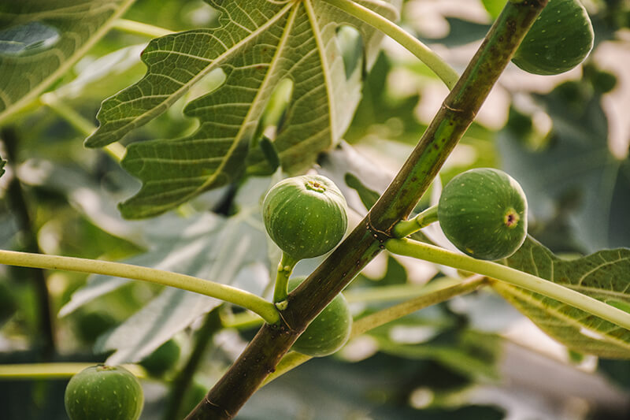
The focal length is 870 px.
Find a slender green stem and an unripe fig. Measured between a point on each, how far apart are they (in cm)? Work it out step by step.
Slender green stem: at (391, 315), depth ≈ 36.9 cm
Unripe fig: at (483, 213), depth ≈ 30.1 cm
Difference in the image plane ≈ 5.1 cm
Depth difference = 36.9 - 30.1 = 6.8 cm
Distance = sqrt(difference in the image plane^2 + depth difference^2) = sqrt(5.1^2 + 6.8^2) = 8.5 cm
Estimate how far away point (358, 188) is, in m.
0.412
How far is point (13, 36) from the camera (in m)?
0.373
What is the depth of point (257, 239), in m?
0.483
